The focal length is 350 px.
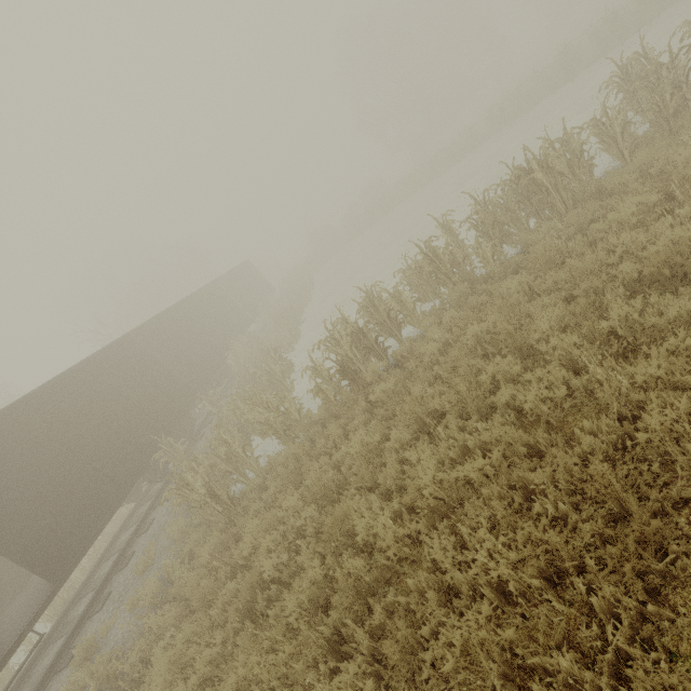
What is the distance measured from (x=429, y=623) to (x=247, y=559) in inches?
164

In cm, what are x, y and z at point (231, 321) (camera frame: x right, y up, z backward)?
(-700, 149, -2123)

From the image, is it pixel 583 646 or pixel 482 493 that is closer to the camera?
pixel 583 646

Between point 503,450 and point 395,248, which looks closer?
point 503,450

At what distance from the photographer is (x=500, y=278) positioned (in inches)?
313

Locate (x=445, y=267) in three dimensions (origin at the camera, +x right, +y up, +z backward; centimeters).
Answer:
(246, 193, -850)

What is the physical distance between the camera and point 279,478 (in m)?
7.28

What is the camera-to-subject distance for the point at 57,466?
866 centimetres

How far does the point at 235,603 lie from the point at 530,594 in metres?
4.53

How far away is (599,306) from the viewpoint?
5.20 metres

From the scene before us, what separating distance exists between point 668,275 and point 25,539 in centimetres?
1229

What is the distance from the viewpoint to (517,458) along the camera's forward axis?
420 cm

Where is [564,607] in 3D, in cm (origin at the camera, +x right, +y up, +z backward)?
(182, -218, -287)

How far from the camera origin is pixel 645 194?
5.95 meters

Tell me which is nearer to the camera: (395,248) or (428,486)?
(428,486)

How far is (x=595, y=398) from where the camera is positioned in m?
4.35

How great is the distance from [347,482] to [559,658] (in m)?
4.25

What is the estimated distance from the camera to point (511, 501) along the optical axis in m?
3.63

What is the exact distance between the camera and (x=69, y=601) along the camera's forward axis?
9.09 m

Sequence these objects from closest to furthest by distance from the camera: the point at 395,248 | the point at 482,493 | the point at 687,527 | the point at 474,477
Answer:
the point at 687,527
the point at 474,477
the point at 482,493
the point at 395,248

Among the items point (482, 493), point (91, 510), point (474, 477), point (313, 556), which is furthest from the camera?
point (91, 510)

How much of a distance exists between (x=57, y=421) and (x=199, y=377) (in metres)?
6.17
